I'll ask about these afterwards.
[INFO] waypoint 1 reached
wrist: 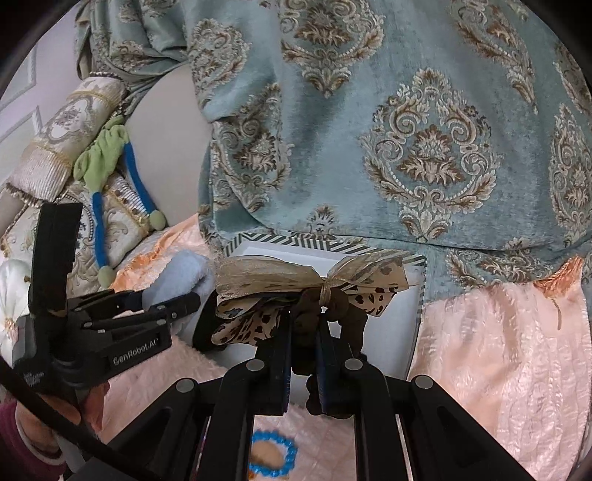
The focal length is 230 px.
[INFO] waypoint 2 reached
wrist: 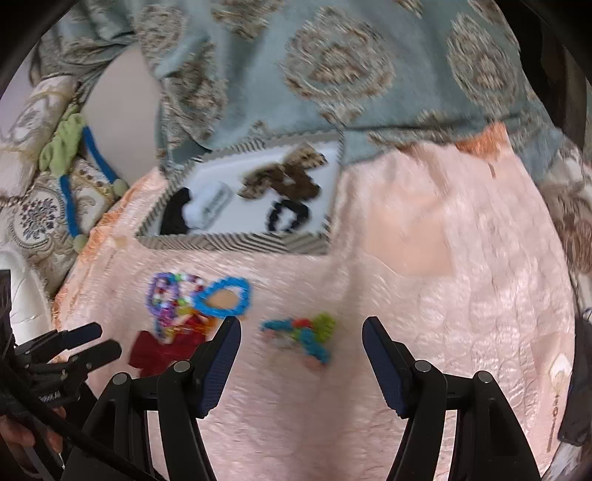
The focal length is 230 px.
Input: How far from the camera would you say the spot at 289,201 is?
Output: 0.291 m.
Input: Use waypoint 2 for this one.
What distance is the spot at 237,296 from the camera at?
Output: 0.235 m.
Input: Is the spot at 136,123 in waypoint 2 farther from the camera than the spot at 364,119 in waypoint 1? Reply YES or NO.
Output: YES.
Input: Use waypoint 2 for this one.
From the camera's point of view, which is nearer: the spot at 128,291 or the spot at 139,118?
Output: The spot at 128,291.
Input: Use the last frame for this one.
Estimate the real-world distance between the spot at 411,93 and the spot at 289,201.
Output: 0.294 m.
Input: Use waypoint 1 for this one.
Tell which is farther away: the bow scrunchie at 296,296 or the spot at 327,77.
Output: The spot at 327,77.
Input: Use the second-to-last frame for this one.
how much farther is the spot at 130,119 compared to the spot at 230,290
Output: 0.417 m.
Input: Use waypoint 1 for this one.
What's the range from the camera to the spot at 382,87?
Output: 0.249 m.
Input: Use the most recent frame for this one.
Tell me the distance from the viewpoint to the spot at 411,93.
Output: 0.276 m.
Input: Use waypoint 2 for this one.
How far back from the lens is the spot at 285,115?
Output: 0.369 m.
